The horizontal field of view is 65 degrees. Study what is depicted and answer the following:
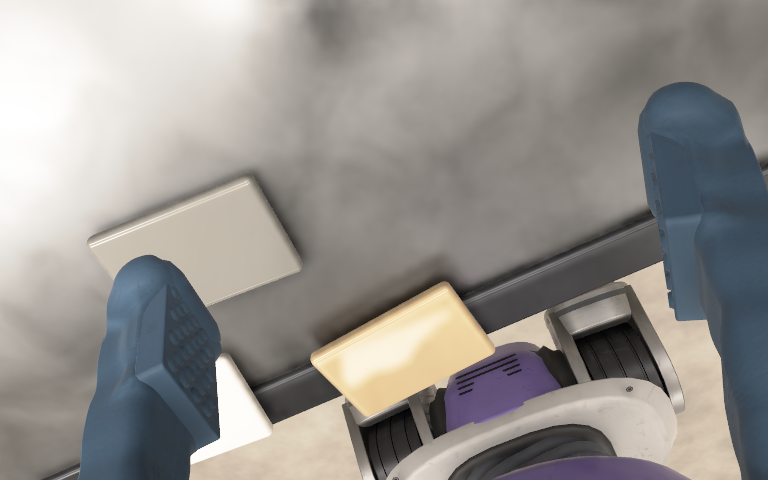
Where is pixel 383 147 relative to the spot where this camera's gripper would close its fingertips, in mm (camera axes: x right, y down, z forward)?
(-5, -46, 184)

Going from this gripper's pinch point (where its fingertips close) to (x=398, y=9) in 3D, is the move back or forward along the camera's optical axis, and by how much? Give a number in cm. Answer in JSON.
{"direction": "forward", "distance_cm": 14.7}

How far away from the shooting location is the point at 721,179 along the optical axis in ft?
0.31

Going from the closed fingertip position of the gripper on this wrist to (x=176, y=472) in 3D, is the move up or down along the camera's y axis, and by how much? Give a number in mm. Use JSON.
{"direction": "down", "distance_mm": 42}

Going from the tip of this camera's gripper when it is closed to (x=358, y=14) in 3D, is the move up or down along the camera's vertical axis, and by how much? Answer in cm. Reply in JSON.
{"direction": "up", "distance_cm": 10.2}

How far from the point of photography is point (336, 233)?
34.5 cm

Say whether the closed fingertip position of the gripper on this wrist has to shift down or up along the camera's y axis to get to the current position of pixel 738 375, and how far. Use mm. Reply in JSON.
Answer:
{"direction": "down", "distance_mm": 18}

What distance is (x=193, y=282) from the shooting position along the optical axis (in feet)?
1.12

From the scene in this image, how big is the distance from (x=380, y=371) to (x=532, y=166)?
0.16 m

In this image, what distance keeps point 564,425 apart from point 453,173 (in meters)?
0.53

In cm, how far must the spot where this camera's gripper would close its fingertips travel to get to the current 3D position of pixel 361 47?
17.9

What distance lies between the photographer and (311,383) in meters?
0.40

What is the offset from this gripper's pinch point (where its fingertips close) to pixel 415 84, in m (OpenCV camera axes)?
(0.011, -0.075, 0.167)

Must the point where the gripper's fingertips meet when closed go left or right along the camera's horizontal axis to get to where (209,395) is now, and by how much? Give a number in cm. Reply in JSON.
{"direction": "left", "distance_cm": 4.0}

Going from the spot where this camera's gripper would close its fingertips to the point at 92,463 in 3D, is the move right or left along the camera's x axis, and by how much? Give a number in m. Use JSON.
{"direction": "left", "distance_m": 0.050}

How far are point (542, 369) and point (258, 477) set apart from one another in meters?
1.22

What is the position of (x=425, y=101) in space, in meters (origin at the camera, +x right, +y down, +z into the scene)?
(0.021, -0.070, 0.308)

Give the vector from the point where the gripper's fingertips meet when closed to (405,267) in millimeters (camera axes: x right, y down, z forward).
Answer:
(8, 19, 227)

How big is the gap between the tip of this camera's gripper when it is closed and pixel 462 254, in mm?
229

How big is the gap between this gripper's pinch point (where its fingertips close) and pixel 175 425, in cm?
6.2
